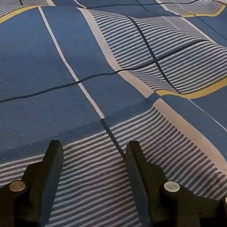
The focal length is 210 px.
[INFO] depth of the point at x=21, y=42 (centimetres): 18
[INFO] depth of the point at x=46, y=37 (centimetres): 19
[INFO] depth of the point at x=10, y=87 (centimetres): 16
